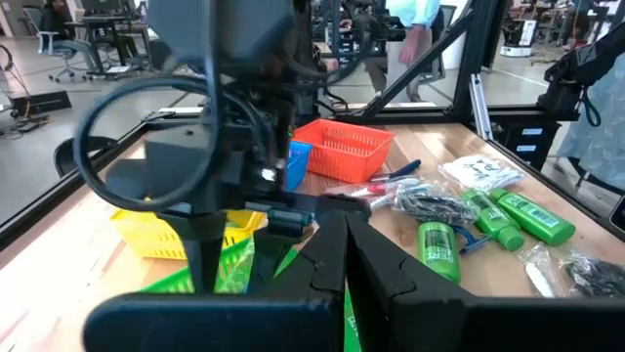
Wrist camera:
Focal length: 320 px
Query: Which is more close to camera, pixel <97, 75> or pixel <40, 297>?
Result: pixel <40, 297>
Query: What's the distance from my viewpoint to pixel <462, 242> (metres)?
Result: approx. 0.357m
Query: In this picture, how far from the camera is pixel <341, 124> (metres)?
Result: approx. 0.563m
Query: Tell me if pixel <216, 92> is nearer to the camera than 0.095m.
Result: no
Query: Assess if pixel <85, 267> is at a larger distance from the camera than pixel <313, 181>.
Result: no
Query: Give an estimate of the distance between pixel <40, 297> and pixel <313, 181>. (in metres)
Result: approx. 0.344m
